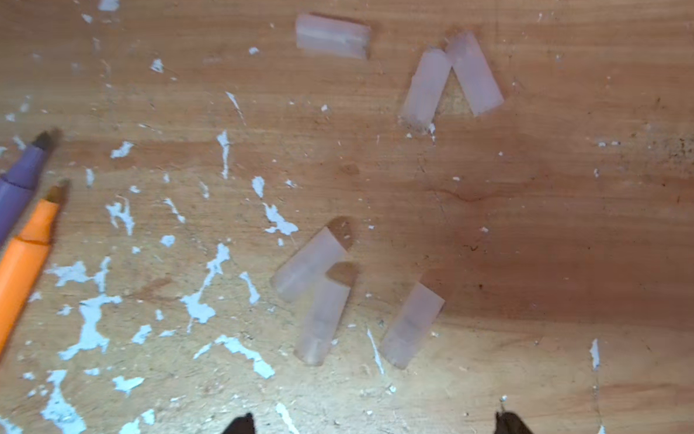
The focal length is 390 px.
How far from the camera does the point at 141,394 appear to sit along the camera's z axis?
0.652ft

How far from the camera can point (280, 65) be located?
20.5cm

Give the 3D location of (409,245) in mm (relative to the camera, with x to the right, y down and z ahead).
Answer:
(31, 13, 191)

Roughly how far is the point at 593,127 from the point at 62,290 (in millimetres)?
275

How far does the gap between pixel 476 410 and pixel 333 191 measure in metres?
0.119

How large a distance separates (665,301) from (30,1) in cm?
35.4

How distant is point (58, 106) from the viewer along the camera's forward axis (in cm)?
21.5

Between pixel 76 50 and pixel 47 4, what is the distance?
3.0cm

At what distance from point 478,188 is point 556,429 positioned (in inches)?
4.40

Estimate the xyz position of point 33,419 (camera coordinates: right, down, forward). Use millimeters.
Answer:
(-150, 91, 203)

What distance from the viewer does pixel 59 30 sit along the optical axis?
21.8 cm

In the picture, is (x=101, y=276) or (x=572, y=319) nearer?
(x=572, y=319)

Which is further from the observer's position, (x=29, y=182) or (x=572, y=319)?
(x=29, y=182)

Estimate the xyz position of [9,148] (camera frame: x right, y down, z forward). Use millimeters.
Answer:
(-172, -33, 216)

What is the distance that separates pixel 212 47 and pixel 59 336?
155 millimetres

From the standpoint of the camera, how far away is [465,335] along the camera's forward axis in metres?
0.185

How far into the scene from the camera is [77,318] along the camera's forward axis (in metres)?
0.205

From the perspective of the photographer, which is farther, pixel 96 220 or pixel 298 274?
pixel 96 220

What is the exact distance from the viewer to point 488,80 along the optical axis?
0.607ft

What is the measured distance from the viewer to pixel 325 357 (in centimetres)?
18.4

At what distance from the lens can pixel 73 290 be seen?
0.677 feet
